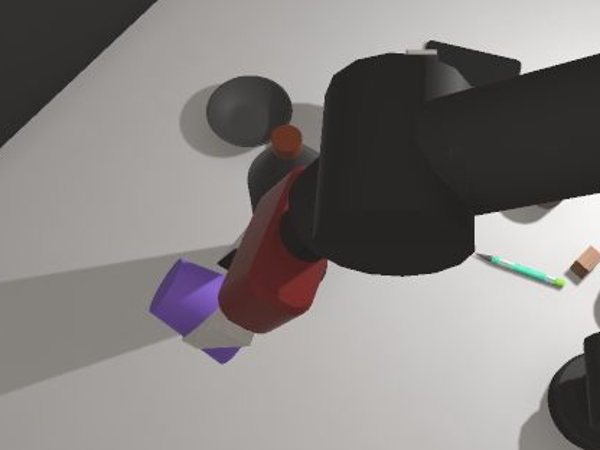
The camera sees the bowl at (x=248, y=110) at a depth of 108.4 cm.
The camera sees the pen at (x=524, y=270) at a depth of 95.8 cm.
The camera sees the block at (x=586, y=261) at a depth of 94.0 cm.
